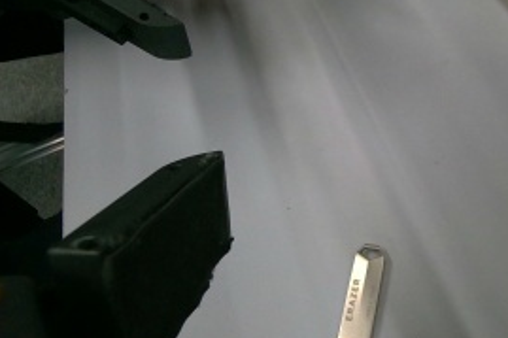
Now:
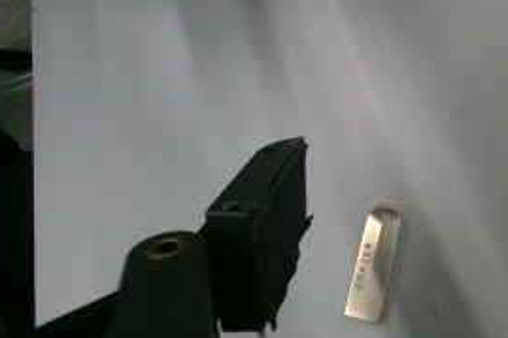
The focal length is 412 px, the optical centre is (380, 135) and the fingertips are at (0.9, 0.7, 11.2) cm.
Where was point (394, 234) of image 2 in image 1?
[379, 271]
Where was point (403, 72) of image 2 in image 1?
[384, 128]
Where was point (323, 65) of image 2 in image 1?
[315, 126]
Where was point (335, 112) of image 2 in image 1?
[326, 166]
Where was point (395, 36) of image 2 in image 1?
[377, 97]
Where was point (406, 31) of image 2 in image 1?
[386, 92]
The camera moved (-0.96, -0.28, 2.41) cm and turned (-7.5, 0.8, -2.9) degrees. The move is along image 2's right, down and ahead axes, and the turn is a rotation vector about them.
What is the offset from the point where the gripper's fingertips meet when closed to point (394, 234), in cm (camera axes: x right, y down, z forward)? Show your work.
In image 1: (379, 271)
Lens distortion: small
Without the rotation = (379, 271) rotated by (7.5, -0.8, 2.9) degrees = (368, 213)
Parallax in x = 368 - 394 = -26 px
Pixels from centre = 368 - 380 = -12 px
Depth = (focal length · move right - pixels from centre · move ahead) / parallax = (412 · (-0.96) - (-12) · 2.41) / (-26) = (-395.52 - (-28.92)) / (-26) = -366.6 / (-26) = 14.1 cm
Right of the camera = (x - centre x) · depth / focal length = (394 - 380) · 14.1 / 412 = 0.5 cm
Down from the camera = (y - centre y) · depth / focal length = (234 - 135) · 14.1 / 412 = 3.4 cm
Offset = (right, down, depth) - fingertips = (0.5, 3.4, 14.1) - (0.9, 0.7, 11.2) = (-0.4, 2.7, 2.9) cm
Between the fingers? no
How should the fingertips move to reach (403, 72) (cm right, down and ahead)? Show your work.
In image 1: (384, 128)
Lens distortion: small
Without the rotation = (384, 128) rotated by (7.5, -0.8, 2.9) degrees = (380, 74)
Parallax in x = 380 - 403 = -23 px
Pixels from centre = 380 - 380 = 0 px
Depth = (focal length · move right - pixels from centre · move ahead) / parallax = (412 · (-0.96) - 0 · 2.41) / (-23) = (-395.52 - 0) / (-23) = -395.52 / (-23) = 17.2 cm
Right of the camera = (x - centre x) · depth / focal length = (403 - 380) · 17.2 / 412 = 1.0 cm
Down from the camera = (y - centre y) · depth / focal length = (72 - 135) · 17.2 / 412 = -2.6 cm
Offset = (right, down, depth) - fingertips = (1.0, -2.6, 17.2) - (0.9, 0.7, 11.2) = (0.1, -3.3, 6.0) cm
Between the fingers? no
